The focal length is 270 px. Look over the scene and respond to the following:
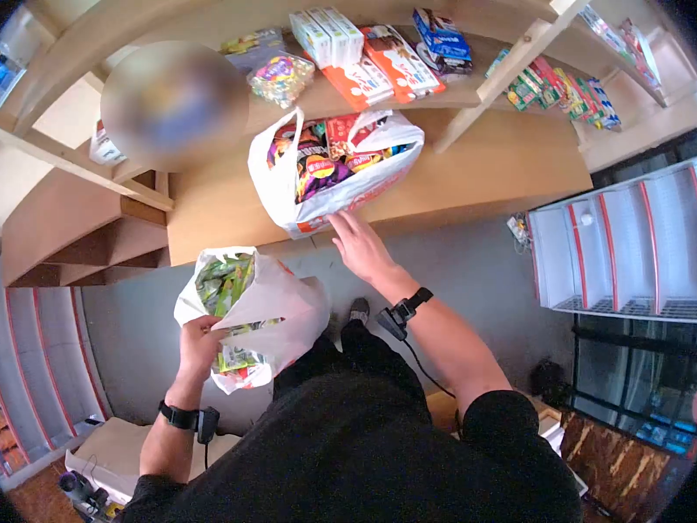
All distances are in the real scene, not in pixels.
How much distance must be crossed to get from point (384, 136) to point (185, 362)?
0.55 metres

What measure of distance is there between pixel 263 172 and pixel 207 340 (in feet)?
1.12

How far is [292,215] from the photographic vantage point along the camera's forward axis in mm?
536

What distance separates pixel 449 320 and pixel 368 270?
170 mm

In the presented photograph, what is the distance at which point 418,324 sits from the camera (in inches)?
17.88

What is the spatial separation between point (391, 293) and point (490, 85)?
20.74 inches

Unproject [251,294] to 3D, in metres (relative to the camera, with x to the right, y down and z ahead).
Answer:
(-0.200, 0.068, 0.526)

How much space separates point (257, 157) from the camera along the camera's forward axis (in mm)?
501

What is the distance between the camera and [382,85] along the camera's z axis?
466mm

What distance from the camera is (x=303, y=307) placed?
1.920 feet

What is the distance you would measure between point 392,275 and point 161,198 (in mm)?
751

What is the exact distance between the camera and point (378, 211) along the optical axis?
94.6 centimetres

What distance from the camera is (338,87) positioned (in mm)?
470

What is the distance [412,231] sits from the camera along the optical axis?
7.434 ft

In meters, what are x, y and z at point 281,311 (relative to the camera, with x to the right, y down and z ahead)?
(-0.142, 0.107, 0.550)

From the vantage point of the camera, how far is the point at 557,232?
150.6cm

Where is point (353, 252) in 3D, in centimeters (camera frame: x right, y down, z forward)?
(0.9, -1.6, 48.6)
